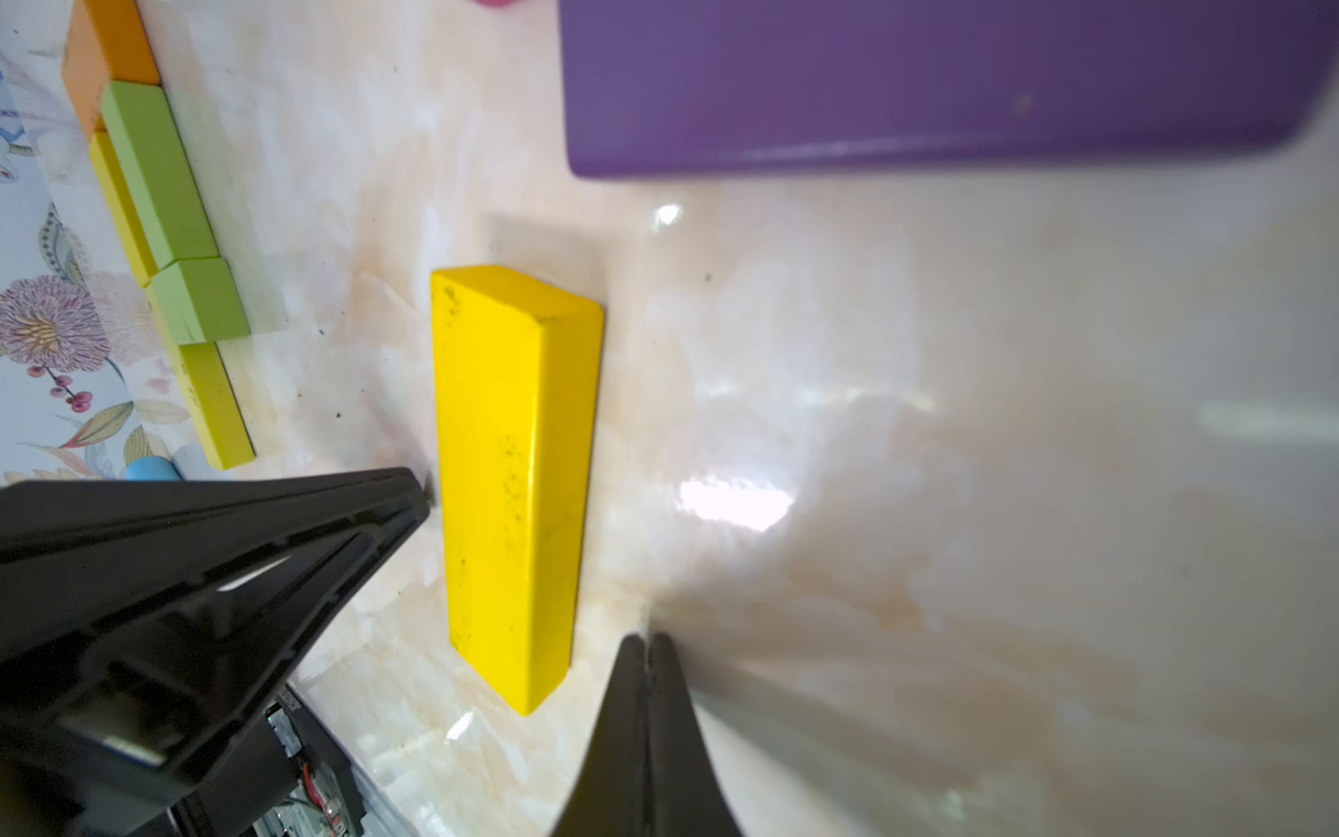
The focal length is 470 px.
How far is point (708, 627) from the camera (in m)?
0.09
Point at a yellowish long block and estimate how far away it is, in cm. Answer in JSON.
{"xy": [518, 335], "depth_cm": 7.2}
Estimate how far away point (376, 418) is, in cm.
14.7
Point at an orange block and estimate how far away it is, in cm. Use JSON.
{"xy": [109, 54], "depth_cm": 16.9}
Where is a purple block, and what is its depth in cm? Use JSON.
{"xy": [699, 85], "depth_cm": 4.7}
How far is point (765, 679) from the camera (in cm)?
8.2
